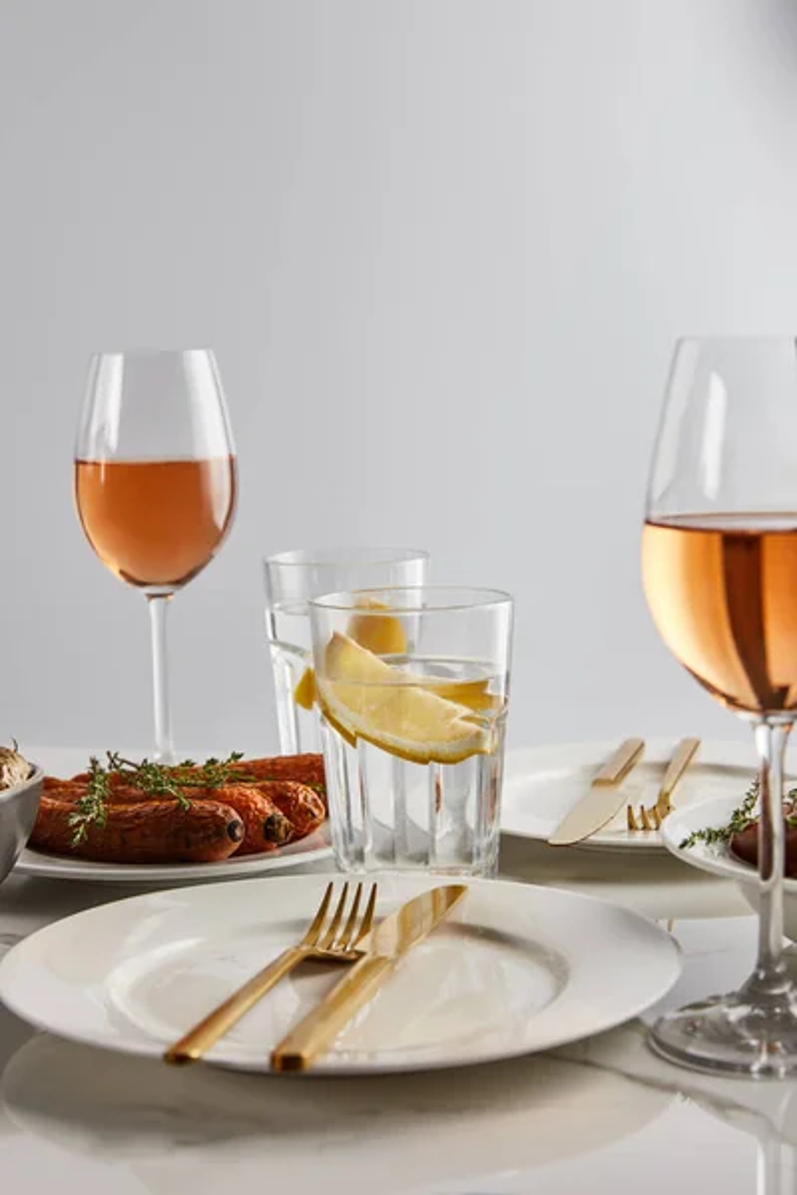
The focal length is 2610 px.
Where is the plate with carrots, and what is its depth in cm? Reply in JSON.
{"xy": [176, 815], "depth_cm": 113.7}
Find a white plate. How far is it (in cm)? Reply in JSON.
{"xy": [154, 871], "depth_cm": 111.9}
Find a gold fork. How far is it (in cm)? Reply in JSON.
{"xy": [283, 964], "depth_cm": 95.9}
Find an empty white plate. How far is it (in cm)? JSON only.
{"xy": [580, 763], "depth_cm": 132.8}
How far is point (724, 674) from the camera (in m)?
0.965
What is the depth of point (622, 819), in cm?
123.2
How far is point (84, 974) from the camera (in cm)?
98.5
